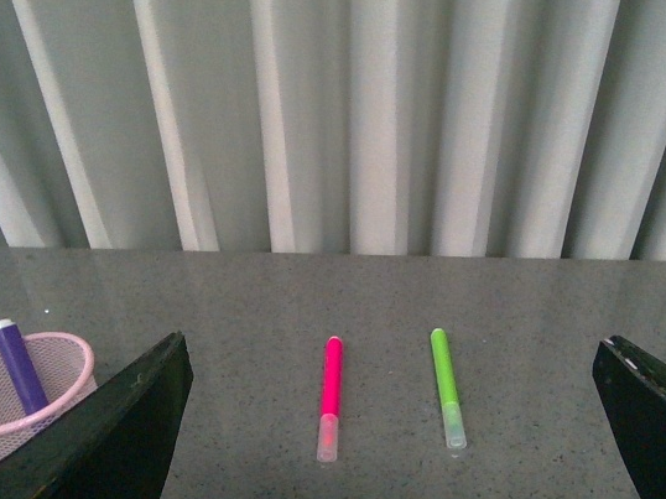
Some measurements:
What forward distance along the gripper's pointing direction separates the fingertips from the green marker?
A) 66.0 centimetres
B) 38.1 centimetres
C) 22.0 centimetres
C
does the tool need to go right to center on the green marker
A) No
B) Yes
B
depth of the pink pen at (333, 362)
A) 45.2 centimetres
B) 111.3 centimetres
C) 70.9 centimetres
A
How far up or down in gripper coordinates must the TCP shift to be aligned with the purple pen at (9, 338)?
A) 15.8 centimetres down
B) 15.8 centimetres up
A
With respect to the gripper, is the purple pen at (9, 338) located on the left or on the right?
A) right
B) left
B
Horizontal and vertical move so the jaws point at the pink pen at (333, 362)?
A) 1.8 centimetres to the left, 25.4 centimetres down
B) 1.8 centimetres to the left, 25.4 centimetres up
A
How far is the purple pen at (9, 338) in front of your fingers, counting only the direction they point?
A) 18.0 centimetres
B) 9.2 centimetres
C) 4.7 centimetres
A
